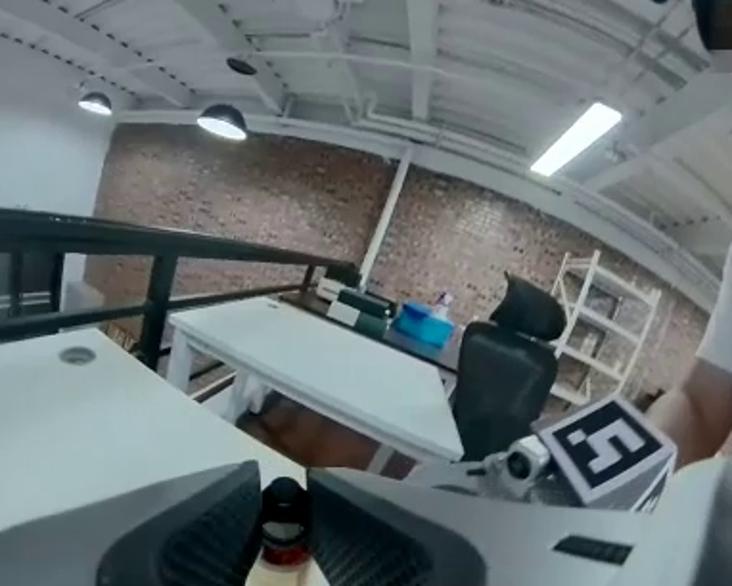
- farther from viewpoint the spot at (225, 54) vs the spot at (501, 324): the spot at (225, 54)
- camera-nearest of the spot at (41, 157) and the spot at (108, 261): the spot at (41, 157)
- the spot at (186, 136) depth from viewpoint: 3.85 meters
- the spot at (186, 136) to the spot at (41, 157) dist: 2.56 meters
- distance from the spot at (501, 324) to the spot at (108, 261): 6.08 meters
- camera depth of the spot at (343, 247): 3.80 meters
